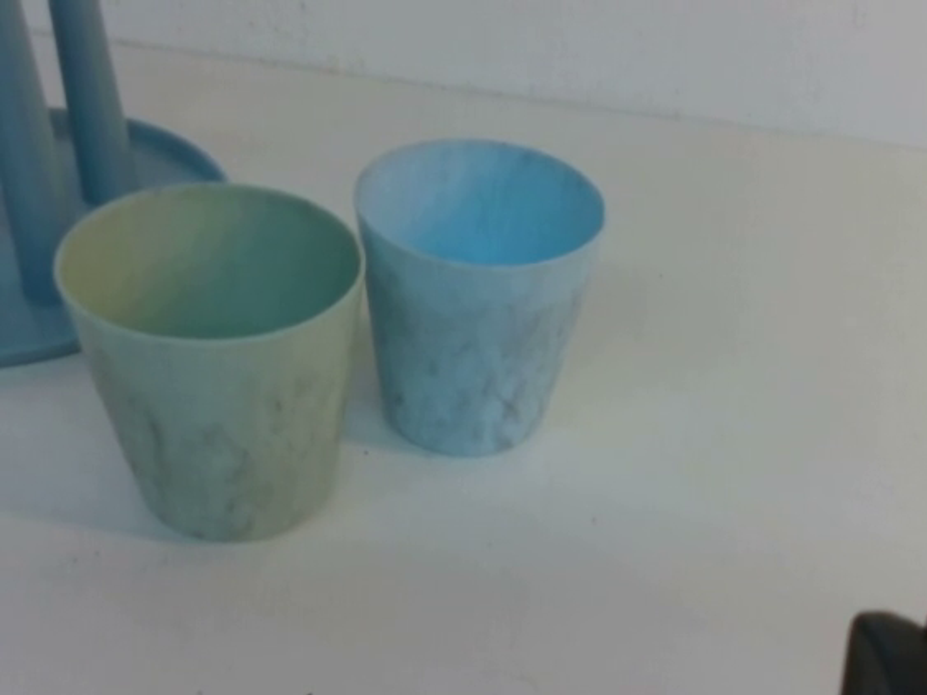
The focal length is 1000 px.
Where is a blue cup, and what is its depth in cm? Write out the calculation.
Location: (481, 229)
Edge pixels: (479, 140), (479, 453)
Apparent size = 453 - 140 = 313 px
True size ~ 10.7 cm
Distance from the camera = focal length * true size / apparent size = 1000 * 10.7 / 313 = 34.2 cm
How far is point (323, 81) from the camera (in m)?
0.562
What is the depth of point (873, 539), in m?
0.347
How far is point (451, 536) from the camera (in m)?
0.326
